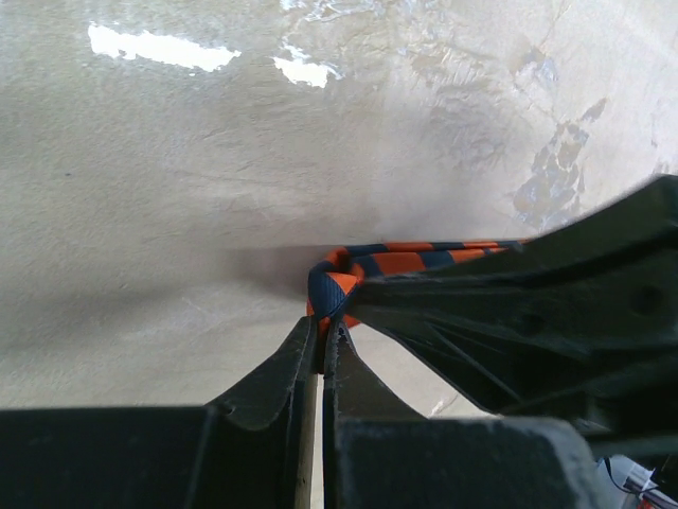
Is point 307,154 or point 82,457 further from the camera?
point 307,154

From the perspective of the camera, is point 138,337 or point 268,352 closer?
point 138,337

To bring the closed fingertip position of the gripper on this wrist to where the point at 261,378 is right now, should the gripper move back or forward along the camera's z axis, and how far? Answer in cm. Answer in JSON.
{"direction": "back", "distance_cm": 5.8}

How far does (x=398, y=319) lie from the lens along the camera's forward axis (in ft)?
0.533

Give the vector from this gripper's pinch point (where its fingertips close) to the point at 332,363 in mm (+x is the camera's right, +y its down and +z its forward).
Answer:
(5, 1, -49)

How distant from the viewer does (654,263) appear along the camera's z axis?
108mm

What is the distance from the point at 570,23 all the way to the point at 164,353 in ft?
0.954

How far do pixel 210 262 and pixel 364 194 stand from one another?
0.079 metres

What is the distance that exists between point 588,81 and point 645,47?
80mm

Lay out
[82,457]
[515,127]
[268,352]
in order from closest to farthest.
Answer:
1. [82,457]
2. [268,352]
3. [515,127]

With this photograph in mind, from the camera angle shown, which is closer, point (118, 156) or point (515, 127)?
point (118, 156)

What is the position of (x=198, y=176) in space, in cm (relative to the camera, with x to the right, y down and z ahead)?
(-5.4, -3.0, 15.0)

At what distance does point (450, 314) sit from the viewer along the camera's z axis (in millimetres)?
145

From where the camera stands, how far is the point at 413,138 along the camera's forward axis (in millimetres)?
206

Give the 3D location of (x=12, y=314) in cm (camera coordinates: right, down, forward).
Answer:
(-10.6, 1.8, 13.0)

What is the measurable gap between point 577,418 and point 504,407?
0.035 m

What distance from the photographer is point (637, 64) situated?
31.5 centimetres

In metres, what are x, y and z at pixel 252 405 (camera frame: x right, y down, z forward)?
(-0.017, 0.027, 0.074)

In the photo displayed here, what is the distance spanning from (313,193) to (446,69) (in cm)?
9.4

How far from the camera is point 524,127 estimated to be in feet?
0.843

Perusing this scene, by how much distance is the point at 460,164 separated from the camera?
0.762ft

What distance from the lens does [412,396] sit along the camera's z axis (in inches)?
11.11

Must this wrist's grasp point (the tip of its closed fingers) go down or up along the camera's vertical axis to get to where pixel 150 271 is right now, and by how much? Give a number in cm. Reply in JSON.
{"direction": "up", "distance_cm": 1.9}

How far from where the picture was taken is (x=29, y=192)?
0.402 feet

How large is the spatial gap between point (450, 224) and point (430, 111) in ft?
0.224

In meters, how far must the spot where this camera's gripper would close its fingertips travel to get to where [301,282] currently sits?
0.049

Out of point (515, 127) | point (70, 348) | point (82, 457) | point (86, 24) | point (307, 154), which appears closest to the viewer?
point (82, 457)
